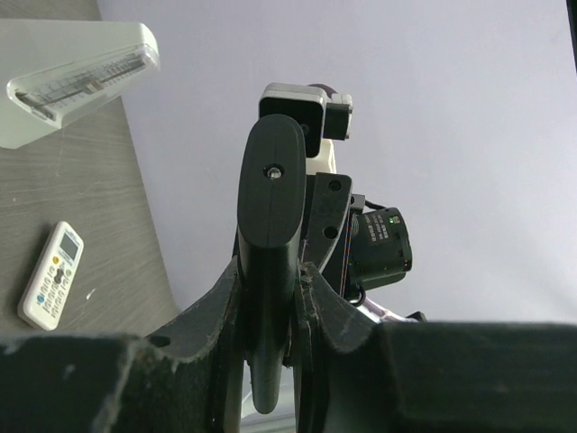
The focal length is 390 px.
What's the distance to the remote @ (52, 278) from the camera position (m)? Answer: 0.428 m.
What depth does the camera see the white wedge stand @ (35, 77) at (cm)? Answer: 36.8 cm.
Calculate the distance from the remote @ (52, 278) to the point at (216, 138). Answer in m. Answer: 0.474 m.
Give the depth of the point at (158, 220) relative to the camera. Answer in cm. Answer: 83.6 cm.
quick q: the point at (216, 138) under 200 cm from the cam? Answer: Yes.
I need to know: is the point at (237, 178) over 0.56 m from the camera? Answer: Yes.
